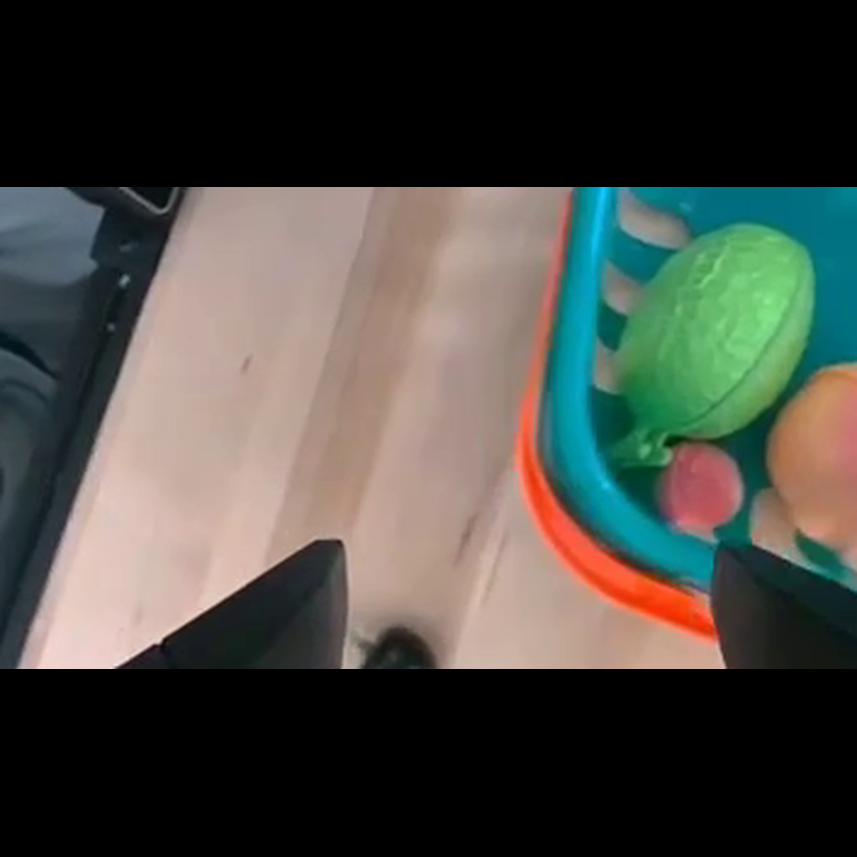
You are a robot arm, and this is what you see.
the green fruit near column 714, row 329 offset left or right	right: 2.1 inches
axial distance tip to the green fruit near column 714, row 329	4.6 inches
